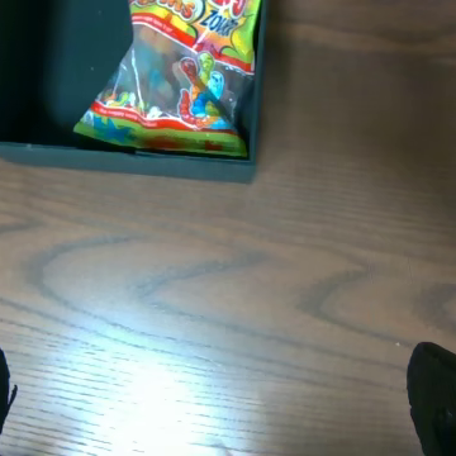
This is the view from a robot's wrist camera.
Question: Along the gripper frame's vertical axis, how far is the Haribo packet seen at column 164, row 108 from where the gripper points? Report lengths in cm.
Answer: up by 2.3 cm

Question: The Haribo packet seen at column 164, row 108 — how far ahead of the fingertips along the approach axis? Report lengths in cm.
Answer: 24.8 cm

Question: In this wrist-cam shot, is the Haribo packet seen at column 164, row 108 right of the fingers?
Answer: no

